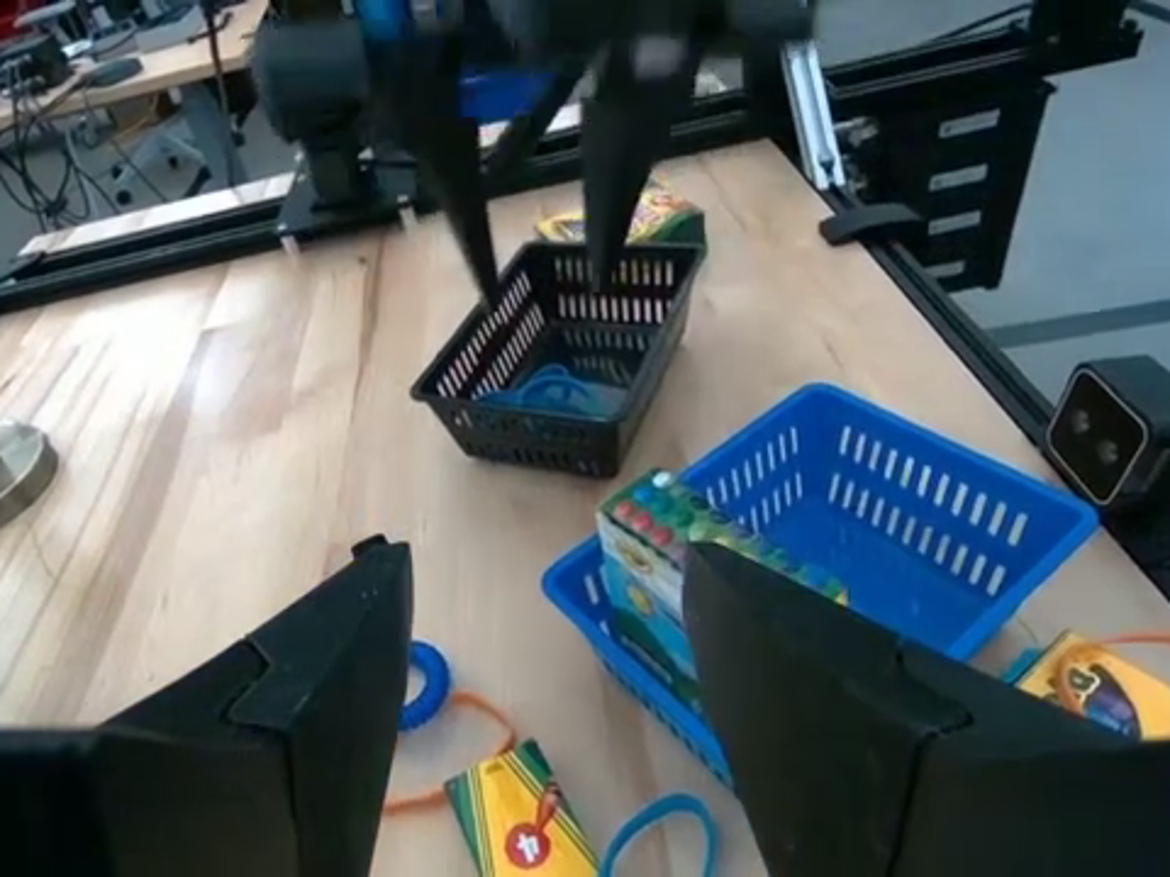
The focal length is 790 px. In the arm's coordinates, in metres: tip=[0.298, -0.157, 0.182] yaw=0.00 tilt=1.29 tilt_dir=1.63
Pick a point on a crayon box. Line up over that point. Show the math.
Crayon box: pixel (654, 529)
Where the gripper would land: below the image
Offset right in the image ≈ 0.022 m
Offset up in the image ≈ 0.097 m
Image right, in the arm's axes = (cos(yaw), sin(yaw)) = (cos(0.00), sin(0.00)) = (1.000, 0.000)
Image up, in the arm's axes = (-sin(yaw), cos(yaw)) = (0.000, 1.000)
Move = offset right × image right + offset up × image up = 0.022 × (1.000, 0.000) + 0.097 × (0.000, 1.000) = (0.022, 0.097) m
New position = tip + move = (0.298, -0.157) + (0.022, 0.097) = (0.320, -0.060) m
Length of the move = √(0.022² + 0.097²) = 0.099 m
Lined up already (within 0.02 m)? 0.099 ≥ 0.02, so no
